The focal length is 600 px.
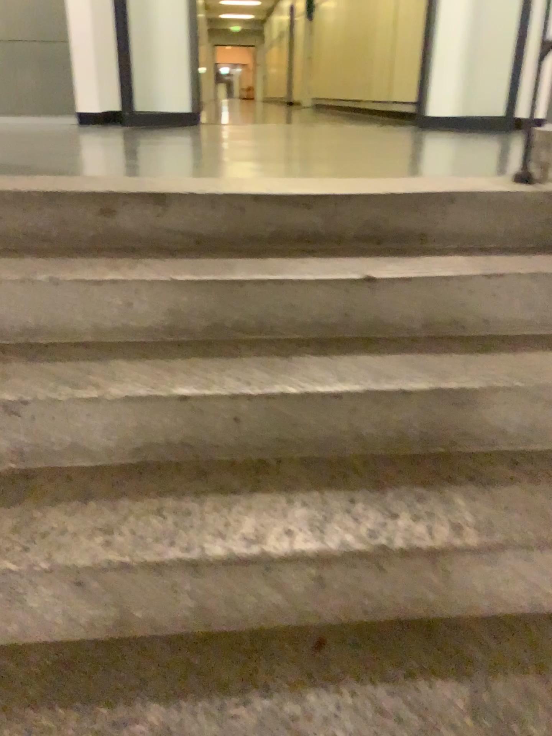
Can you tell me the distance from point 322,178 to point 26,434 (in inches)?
47.8

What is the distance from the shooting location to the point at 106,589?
40.4 inches

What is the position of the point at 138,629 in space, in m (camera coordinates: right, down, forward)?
(-0.24, 0.47, 1.05)

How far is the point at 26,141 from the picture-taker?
269 centimetres

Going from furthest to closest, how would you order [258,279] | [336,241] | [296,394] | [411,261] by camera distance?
[336,241]
[411,261]
[258,279]
[296,394]

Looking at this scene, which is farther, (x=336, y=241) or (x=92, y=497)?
(x=336, y=241)

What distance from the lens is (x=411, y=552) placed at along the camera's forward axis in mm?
1055

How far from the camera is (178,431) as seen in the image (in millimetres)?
1257

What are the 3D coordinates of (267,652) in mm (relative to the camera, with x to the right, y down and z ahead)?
(-13, 506, 1044)

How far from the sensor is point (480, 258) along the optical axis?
5.21 feet

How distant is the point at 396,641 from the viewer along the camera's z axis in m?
1.05

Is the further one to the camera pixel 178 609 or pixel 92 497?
pixel 92 497

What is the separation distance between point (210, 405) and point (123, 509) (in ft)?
0.87

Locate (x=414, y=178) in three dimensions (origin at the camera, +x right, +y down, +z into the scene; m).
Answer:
(0.46, -0.60, 1.98)

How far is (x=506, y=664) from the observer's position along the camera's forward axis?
3.34 feet

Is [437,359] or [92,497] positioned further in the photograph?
[437,359]

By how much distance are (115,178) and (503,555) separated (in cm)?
146

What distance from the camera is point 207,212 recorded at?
1682 millimetres

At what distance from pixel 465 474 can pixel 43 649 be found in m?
0.86

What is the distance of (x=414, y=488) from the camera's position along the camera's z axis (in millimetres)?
1211

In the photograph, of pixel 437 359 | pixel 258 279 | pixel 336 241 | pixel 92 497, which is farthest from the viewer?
pixel 336 241

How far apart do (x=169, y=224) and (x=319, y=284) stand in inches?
18.9

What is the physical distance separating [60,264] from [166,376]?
0.45 metres
